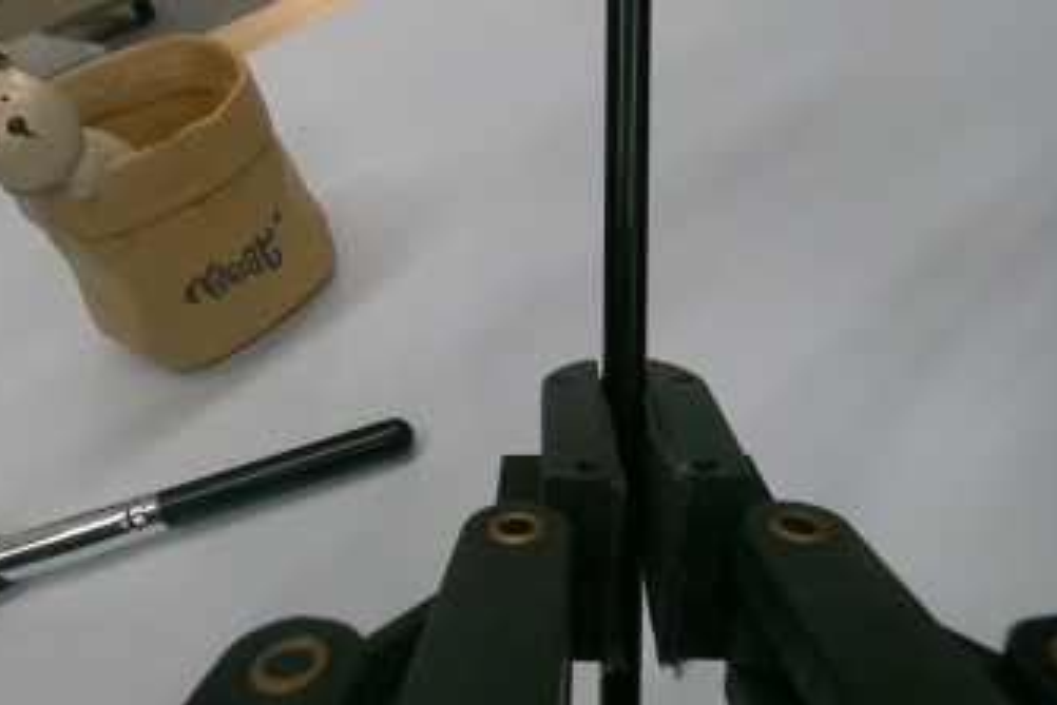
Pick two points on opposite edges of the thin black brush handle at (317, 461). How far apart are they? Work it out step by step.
Actual size ≈ 7.4 cm
Edge pixels: (159, 512), (409, 432)
Apparent size = √((409 − 159)² + (512 − 432)²) = 262 px
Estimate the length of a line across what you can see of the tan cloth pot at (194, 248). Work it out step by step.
Actual size ≈ 10.0 cm
Edge pixels: (95, 63), (242, 346)
Apparent size = √((242 − 95)² + (346 − 63)²) = 319 px
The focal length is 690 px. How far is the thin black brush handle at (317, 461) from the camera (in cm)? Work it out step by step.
Distance = focal length × actual size / apparent size = 690 × 7.4 / 262 = 19.5 cm
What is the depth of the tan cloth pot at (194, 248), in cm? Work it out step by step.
Distance = focal length × actual size / apparent size = 690 × 10.0 / 319 = 21.6 cm
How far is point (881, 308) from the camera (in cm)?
22.0
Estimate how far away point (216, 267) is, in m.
0.213
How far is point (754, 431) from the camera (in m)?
0.199
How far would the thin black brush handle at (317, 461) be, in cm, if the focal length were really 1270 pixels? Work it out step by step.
Distance = focal length × actual size / apparent size = 1270 × 7.4 / 262 = 35.9 cm
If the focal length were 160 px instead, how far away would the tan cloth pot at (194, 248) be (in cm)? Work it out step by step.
Distance = focal length × actual size / apparent size = 160 × 10.0 / 319 = 5.0 cm
